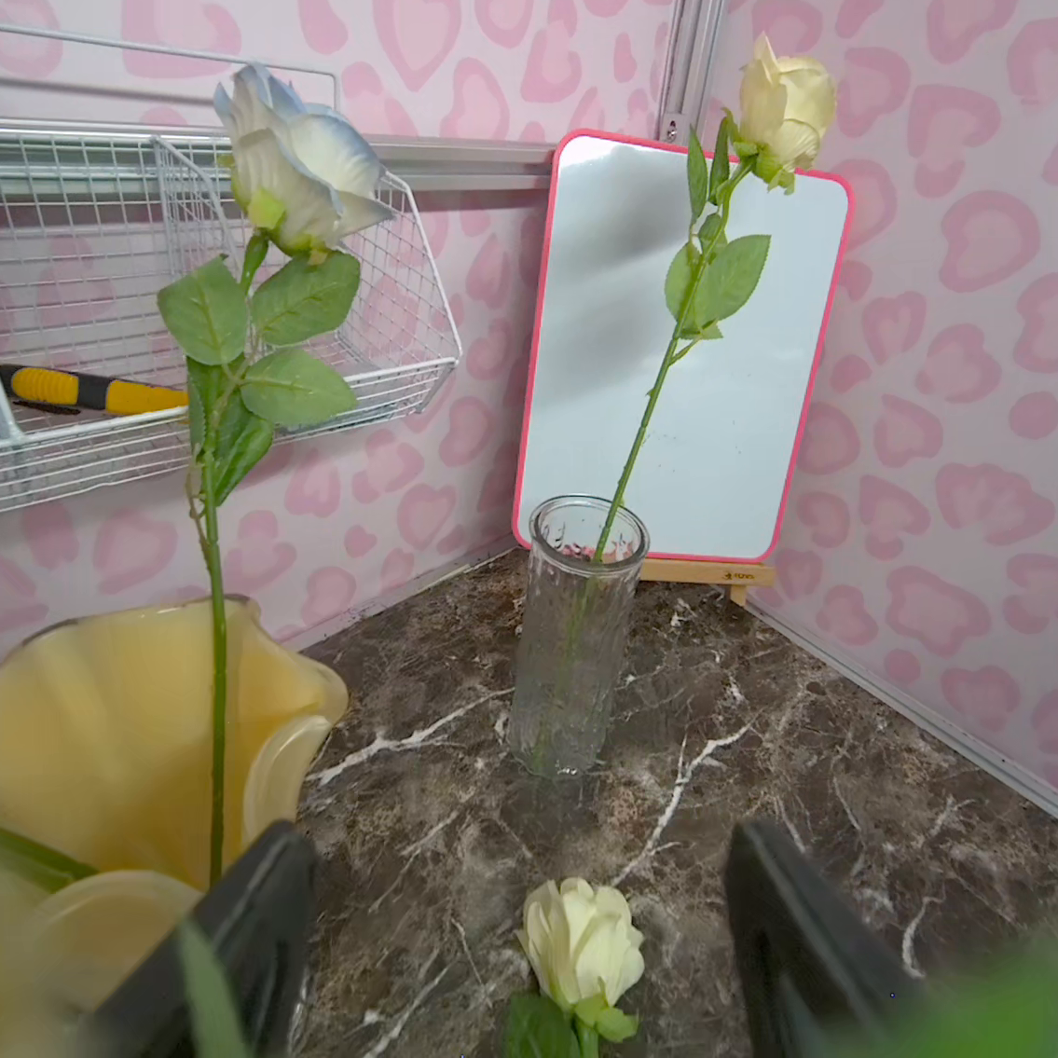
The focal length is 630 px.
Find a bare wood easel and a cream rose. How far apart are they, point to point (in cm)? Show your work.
Bare wood easel: pixel (742, 578), depth ≈ 64.3 cm
Cream rose: pixel (786, 85), depth ≈ 37.4 cm
Difference across the image ≈ 31.7 cm
Depth difference = 64.3 − 37.4 = 26.9 cm
Total distance = √(difference across the image² + depth difference²) = √(31.7² + 26.9²) = 41.6 cm
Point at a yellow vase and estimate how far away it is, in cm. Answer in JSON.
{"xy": [71, 752], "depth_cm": 25.4}
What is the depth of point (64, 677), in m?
0.26
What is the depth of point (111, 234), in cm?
36.7
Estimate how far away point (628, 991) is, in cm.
37.0
